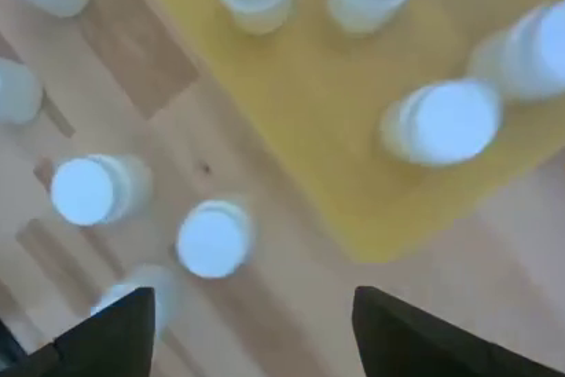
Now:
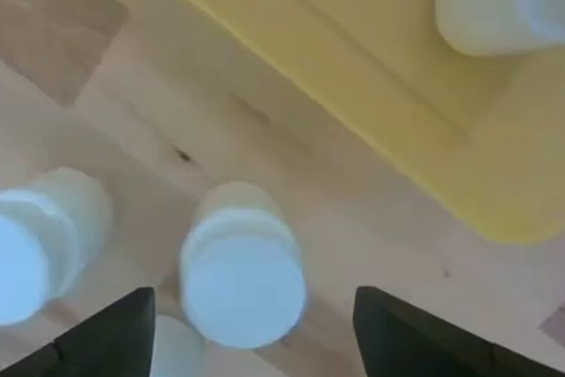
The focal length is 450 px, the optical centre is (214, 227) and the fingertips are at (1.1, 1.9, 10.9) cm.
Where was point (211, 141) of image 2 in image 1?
[226, 164]
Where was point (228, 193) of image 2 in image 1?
[225, 196]
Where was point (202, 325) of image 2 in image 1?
[183, 257]
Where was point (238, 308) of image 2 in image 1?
[205, 252]
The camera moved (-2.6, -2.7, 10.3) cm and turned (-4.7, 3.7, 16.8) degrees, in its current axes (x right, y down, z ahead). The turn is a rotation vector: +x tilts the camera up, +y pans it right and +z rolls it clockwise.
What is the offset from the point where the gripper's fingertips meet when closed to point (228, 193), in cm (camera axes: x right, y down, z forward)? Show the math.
In image 1: (225, 196)
Lens distortion: small
Without the rotation = (225, 196) rotated by (4.7, -3.7, -16.8) degrees = (181, 161)
Parallax in x = 181 − 228 = -47 px
Pixels from centre = 181 − 214 = -33 px
Depth = (focal length × move right − pixels from centre × move ahead) / parallax = (450 × (-2.6) − (-33) × 10.3) / (-47) = (-1170 − (-339.9)) / (-47) = -830.1 / (-47) = 17.7 cm
Right of the camera = (x − centre x) × depth / focal length = (228 − 214) × 17.7 / 450 = 0.6 cm
Down from the camera = (y − centre y) × depth / focal length = (193 − 227) × 17.7 / 450 = -1.3 cm
Offset = (right, down, depth) − fingertips = (0.6, -1.3, 17.7) − (1.1, 1.9, 10.9) = (-0.5, -3.2, 6.8) cm
Is that point where the fingertips would close? no
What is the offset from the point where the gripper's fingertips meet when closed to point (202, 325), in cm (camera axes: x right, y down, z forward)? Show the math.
In image 1: (183, 257)
Lens distortion: small
Without the rotation = (183, 257) rotated by (4.7, -3.7, -16.8) degrees = (159, 233)
Parallax in y = 233 − 325 = -92 px
Pixels from centre = 233 − 227 = 6 px
Depth = (focal length × move down − pixels from centre × move ahead) / parallax = (450 × (-2.7) − 6 × 10.3) / (-92) = (-1215 − 61.8) / (-92) = -1276.8 / (-92) = 13.9 cm
Right of the camera = (x − centre x) × depth / focal length = (202 − 214) × 13.9 / 450 = -0.4 cm
Down from the camera = (y − centre y) × depth / focal length = (325 − 227) × 13.9 / 450 = 3.0 cm
Offset = (right, down, depth) − fingertips = (-0.4, 3.0, 13.9) − (1.1, 1.9, 10.9) = (-1.5, 1.1, 3.0) cm
Is that point where the fingertips would close? no
